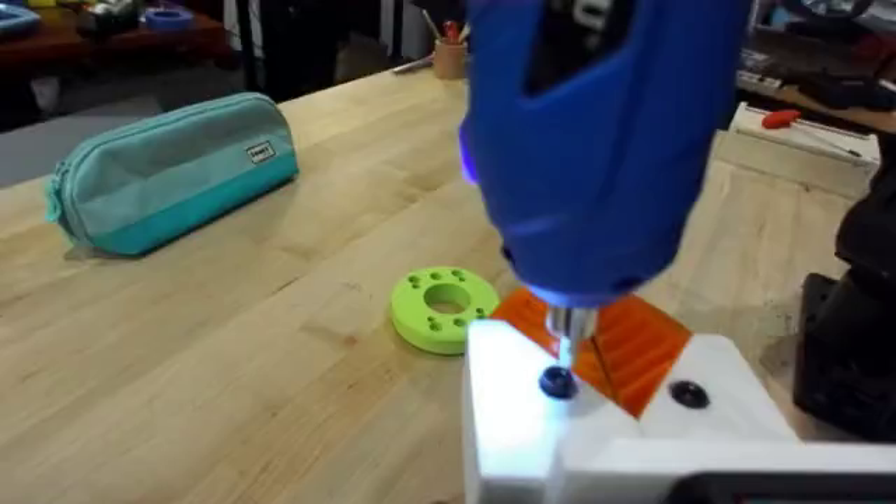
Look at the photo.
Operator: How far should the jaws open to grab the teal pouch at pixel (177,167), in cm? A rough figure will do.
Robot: 10 cm.
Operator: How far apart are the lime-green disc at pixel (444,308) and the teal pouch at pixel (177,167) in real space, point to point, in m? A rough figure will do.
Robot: 0.26 m.
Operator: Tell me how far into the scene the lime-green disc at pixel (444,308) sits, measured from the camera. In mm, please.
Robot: 413 mm.
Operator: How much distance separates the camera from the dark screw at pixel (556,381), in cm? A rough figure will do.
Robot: 9 cm.
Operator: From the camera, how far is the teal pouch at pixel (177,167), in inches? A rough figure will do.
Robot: 17 in.
